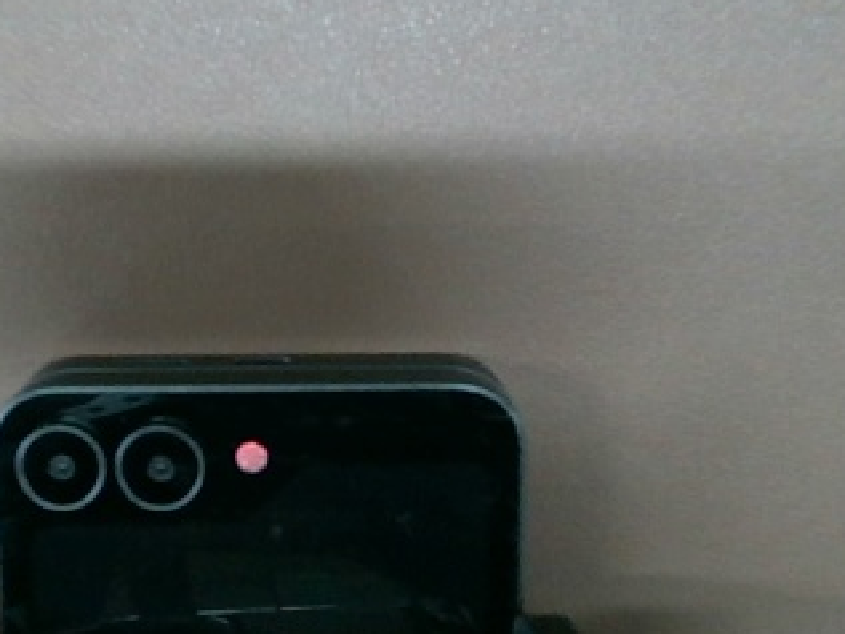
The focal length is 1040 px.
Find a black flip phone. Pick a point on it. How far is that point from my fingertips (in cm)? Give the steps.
Where the fingertips would meet: at (220, 625), depth ≈ 16.4 cm
Black flip phone: at (257, 611), depth ≈ 13.3 cm
Ahead = object depth − fingertip depth = 13.3 − 16.4 = -3.1 cm
Right of the fingertips ≈ 0.7 cm
Down from the fingertips ≈ -1.4 cm
Total distance = √(ahead² + right² + down²) = √((-3.1)² + 0.7² + (-1.4)²) = 3.5 cm
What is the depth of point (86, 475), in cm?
13.1
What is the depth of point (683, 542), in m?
0.151
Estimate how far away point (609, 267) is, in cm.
14.5
